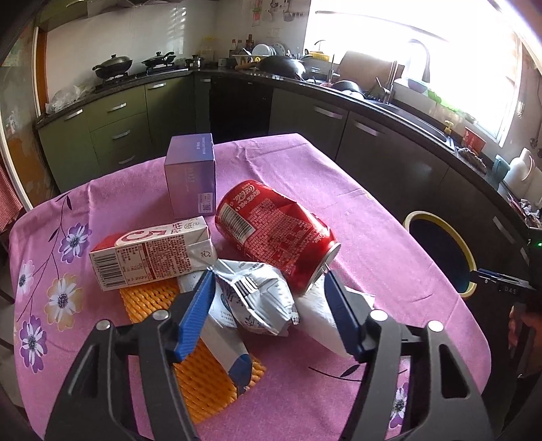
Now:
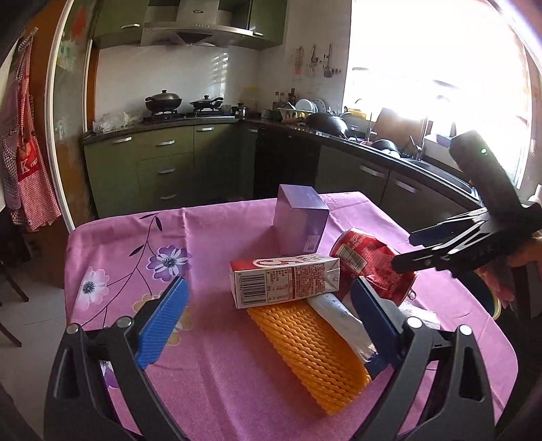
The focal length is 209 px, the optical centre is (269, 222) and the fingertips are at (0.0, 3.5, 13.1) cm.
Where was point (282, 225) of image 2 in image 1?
[169, 184]
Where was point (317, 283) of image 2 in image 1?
[178, 260]
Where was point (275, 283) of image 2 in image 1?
[128, 263]
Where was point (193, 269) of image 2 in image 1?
[90, 246]
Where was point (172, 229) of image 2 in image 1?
[80, 206]
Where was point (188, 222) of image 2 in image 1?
[92, 195]
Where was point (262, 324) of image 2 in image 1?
[127, 308]
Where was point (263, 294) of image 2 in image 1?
[121, 276]
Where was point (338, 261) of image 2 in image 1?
[207, 230]
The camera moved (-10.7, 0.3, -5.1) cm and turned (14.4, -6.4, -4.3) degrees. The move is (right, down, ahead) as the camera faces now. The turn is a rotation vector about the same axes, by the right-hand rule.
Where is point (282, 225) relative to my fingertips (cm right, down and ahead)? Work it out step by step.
Match in image 1: (169, 184)
Lens distortion: too large to triangulate
Depth ≈ 29.2 cm
Right of the camera = (x - centre x) × depth / focal length = (282 - 269) × 29.2 / 209 = 1.8 cm
Down from the camera = (y - centre y) × depth / focal length = (225 - 222) × 29.2 / 209 = 0.4 cm
From the fingertips = (right, down, depth) - fingertips = (1.8, 0.4, 29.2) - (0.0, 3.5, 13.1) = (1.8, -3.1, 16.1) cm
If I closed now, would that point be between the fingertips? no
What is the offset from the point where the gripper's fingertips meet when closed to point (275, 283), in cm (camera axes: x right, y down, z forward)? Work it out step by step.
Match in image 1: (128, 263)
Lens distortion: too large to triangulate
Depth ≈ 19.0 cm
Right of the camera ≈ 0.6 cm
Down from the camera ≈ 5.7 cm
From the fingertips = (right, down, depth) - fingertips = (0.6, 5.7, 19.0) - (0.0, 3.5, 13.1) = (0.6, 2.2, 5.9) cm
If I closed now, would that point be between the fingertips? no
